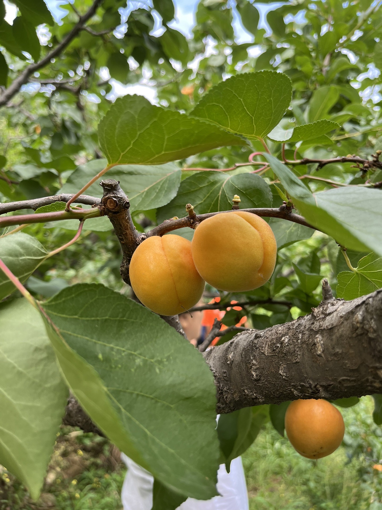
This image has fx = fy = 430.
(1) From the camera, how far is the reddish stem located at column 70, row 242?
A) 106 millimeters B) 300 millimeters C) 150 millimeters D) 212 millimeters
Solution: D) 212 millimeters
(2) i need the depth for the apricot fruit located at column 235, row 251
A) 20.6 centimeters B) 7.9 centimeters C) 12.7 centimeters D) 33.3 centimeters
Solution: A) 20.6 centimeters
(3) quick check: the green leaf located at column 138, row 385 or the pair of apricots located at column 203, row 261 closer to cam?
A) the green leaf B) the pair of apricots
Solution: A) the green leaf
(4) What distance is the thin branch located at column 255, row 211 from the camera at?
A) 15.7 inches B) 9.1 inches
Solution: B) 9.1 inches
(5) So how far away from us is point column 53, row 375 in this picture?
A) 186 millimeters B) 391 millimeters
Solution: A) 186 millimeters
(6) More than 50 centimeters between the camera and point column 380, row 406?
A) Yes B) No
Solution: B) No
